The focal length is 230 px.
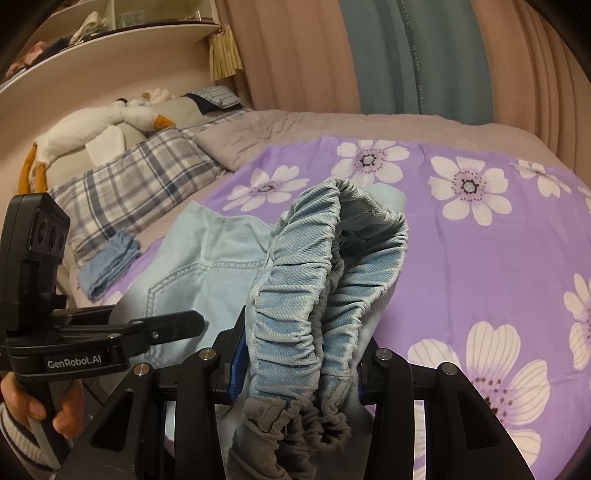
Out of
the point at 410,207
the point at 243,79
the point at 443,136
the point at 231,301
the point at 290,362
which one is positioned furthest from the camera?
the point at 243,79

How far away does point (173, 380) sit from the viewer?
6.5 centimetres

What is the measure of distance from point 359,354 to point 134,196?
2.789 ft

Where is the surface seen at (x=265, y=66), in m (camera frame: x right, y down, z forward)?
(-0.210, -1.319, 1.191)

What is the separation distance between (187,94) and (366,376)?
1.588 meters

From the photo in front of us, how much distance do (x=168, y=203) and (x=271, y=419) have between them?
846mm

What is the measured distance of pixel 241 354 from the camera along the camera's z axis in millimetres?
80

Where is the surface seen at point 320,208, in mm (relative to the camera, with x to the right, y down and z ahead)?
(9, -16, 80)

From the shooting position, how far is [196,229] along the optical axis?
19.8cm

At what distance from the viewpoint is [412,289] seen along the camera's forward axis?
0.286 meters

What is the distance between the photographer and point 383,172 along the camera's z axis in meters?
0.547

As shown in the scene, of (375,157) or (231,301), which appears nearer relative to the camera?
(231,301)

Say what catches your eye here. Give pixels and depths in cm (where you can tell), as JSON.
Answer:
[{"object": "plush goose", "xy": [92, 129]}, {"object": "bunched elastic waistband", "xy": [314, 307]}, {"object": "plaid pillow", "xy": [148, 177], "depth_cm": 68.3}, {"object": "folded blue cloth", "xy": [111, 262], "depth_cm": 46.9}]

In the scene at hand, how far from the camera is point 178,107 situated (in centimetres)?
95.7

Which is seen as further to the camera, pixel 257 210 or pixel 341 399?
pixel 257 210

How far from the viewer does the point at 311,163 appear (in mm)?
688

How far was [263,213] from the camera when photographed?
555 millimetres
